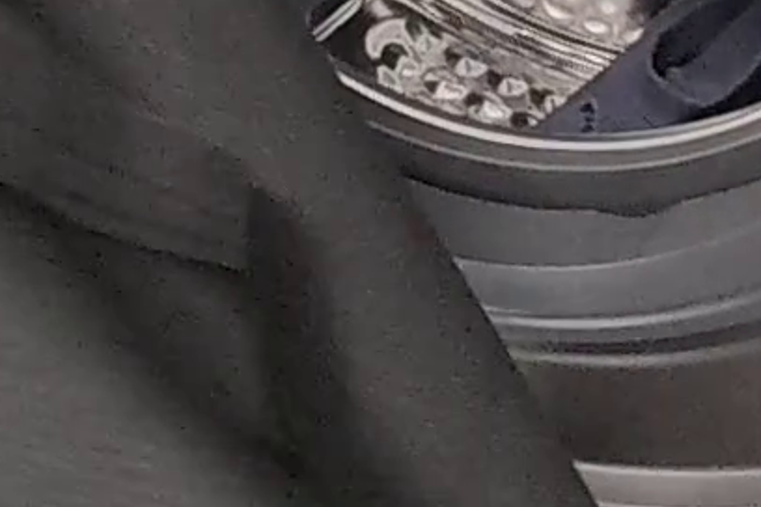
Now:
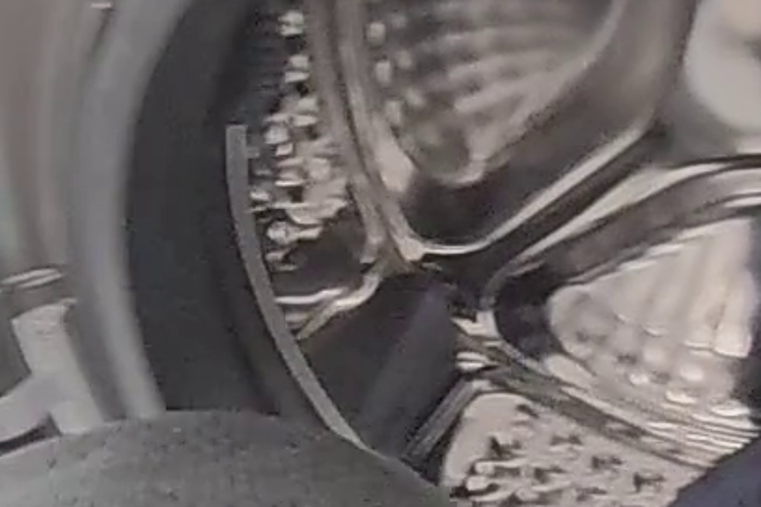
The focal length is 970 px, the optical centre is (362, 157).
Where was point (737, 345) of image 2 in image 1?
out of view
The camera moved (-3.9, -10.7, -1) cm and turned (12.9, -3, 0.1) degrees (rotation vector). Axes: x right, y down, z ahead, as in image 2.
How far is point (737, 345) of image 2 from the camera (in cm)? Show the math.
Same point in image 1: out of view, so can't triangulate
Estimated depth ≈ 53.0 cm
